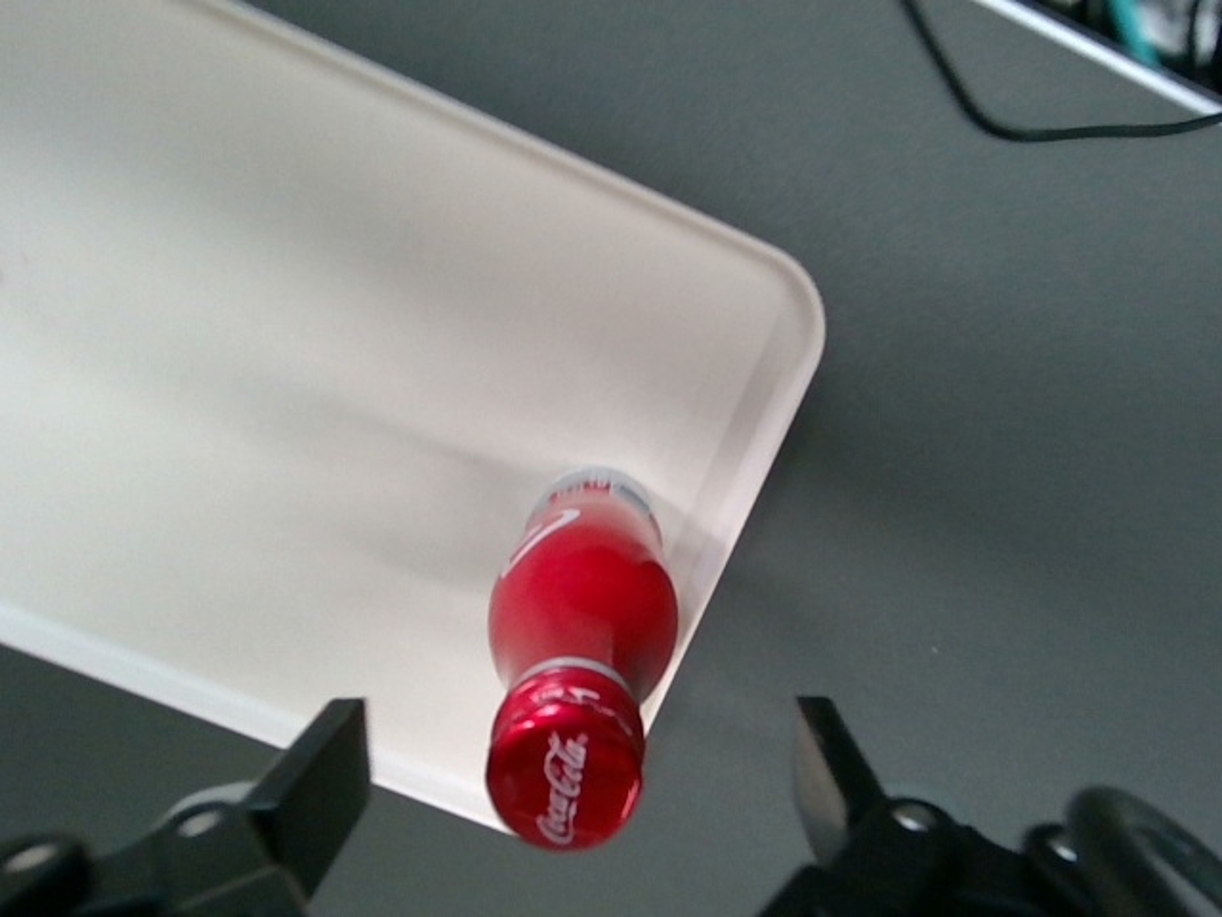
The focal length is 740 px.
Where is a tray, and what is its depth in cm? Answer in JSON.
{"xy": [287, 383], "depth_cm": 29.0}
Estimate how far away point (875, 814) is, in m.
0.096
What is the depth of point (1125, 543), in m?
0.311
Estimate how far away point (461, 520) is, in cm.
30.0
